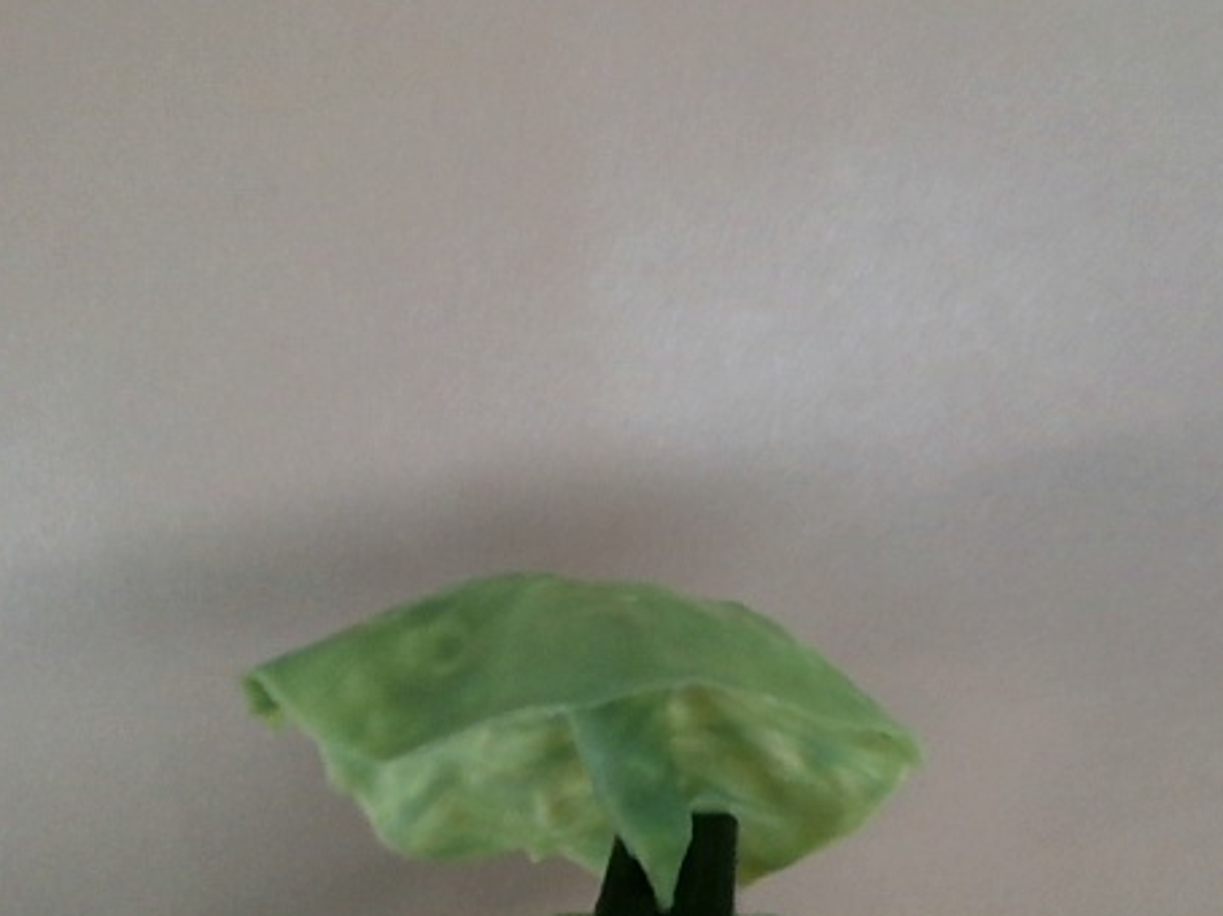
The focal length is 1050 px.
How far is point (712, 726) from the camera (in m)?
0.14
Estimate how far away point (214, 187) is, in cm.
27.5
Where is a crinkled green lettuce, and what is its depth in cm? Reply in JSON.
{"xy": [534, 712], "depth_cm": 13.7}
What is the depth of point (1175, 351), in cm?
29.0
